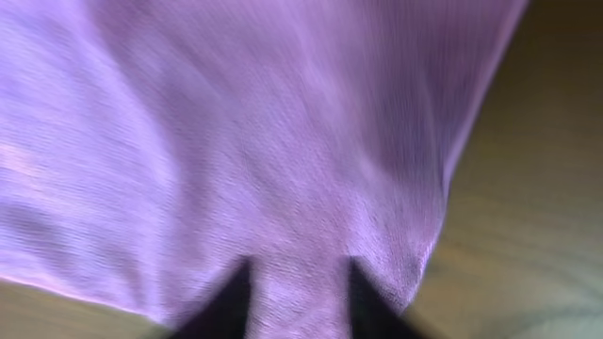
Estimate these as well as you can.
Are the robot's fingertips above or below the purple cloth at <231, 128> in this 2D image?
In the 2D image, the robot's fingertips are below the purple cloth at <231, 128>.

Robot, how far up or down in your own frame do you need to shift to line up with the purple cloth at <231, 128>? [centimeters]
Moving 3.1 centimeters up aligns it.

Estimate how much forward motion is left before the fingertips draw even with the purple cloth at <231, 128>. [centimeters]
That'd be 5.8 centimeters.

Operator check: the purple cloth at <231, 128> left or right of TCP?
That's left.

